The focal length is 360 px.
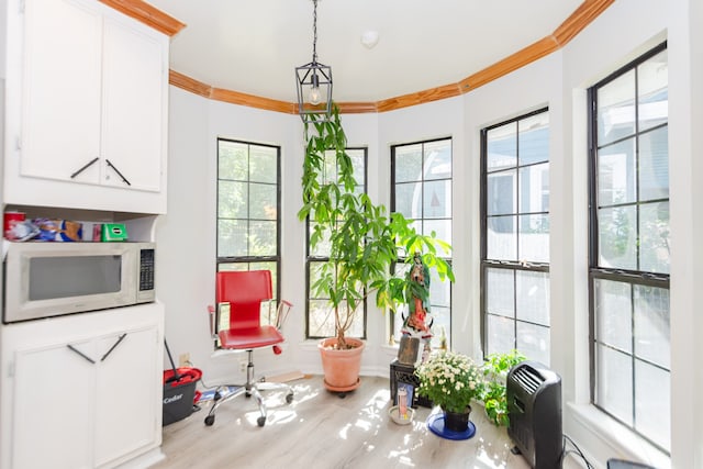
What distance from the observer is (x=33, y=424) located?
1.62m

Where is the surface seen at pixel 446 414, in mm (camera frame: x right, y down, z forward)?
(640, 1213, 2430)

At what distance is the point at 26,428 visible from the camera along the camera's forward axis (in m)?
1.60

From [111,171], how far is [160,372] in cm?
117

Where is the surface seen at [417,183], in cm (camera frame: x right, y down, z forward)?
(63, -48, 339)

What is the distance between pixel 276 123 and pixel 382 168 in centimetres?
111

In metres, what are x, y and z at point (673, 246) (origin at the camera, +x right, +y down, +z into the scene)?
(1.37, 0.05, 1.53)

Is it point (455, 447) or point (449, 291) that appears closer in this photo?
point (455, 447)

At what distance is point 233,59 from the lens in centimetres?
266

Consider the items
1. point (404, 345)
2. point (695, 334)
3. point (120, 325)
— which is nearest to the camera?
point (695, 334)

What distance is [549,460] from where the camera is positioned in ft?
6.24

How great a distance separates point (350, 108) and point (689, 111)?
2550 mm

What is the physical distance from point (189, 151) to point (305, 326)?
1.92 meters

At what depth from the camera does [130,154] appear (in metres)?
2.00

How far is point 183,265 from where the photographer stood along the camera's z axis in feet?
9.66

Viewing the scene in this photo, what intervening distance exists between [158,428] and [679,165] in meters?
2.93

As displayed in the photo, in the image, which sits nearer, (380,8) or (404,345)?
(380,8)

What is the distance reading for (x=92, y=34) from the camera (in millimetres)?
1841

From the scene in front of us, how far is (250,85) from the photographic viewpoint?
308 cm

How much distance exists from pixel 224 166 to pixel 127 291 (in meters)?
1.60

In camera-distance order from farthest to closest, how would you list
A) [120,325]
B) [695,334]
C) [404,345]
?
[404,345]
[120,325]
[695,334]

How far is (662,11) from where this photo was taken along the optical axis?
158 centimetres

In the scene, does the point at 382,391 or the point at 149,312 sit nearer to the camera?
the point at 149,312
